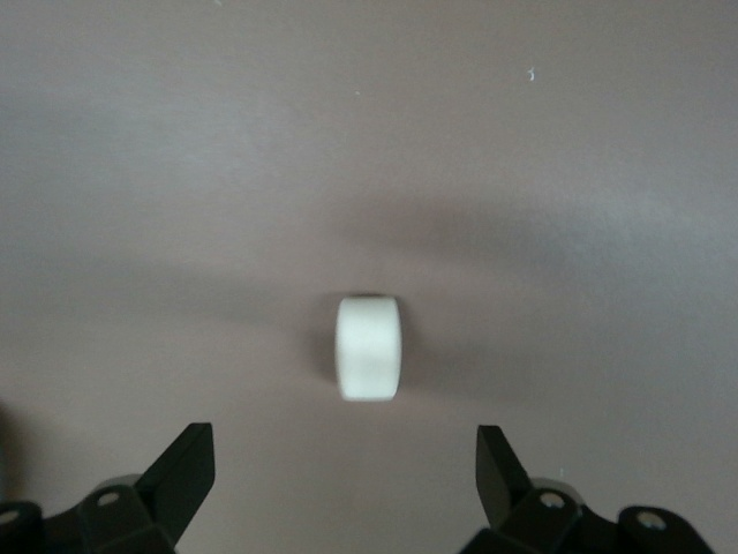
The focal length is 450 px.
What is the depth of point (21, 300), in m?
0.279
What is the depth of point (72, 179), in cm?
26.4
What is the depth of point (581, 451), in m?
0.311
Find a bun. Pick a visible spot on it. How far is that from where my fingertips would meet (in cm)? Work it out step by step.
Where the fingertips would meet: pixel (344, 451), depth ≈ 16.4 cm
Bun: pixel (369, 347), depth ≈ 25.0 cm
Forward = object depth − fingertip depth = 25.0 − 16.4 = 8.6 cm
Right of the fingertips ≈ 0.9 cm
Down from the fingertips ≈ -2.5 cm
Total distance = √(forward² + right² + down²) = √(8.6² + 0.9² + (-2.5)²) = 9.0 cm
